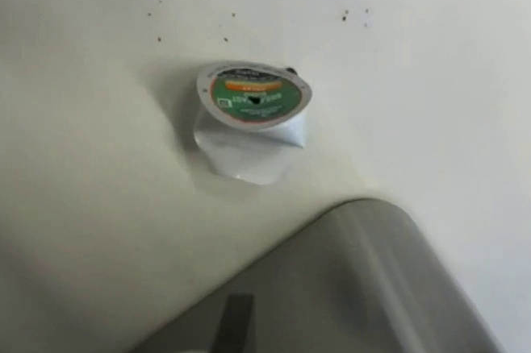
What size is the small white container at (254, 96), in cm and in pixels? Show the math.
Actual span ~ 5.4 cm
Edges: (241, 178), (257, 63)
Span in pixels = sqrt((257 - 241)**2 + (178 - 63)**2) = 116 px
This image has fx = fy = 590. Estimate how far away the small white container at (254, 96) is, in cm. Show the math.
Distance from the camera = focal length * actual span / span in pixels = 590 * 5.4 / 116 = 27.5 cm
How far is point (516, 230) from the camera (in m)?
0.356
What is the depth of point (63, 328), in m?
0.334
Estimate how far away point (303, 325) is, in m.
0.270
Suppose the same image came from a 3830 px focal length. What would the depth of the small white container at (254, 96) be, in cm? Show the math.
Distance from the camera = focal length * actual span / span in pixels = 3830 * 5.4 / 116 = 178.3 cm
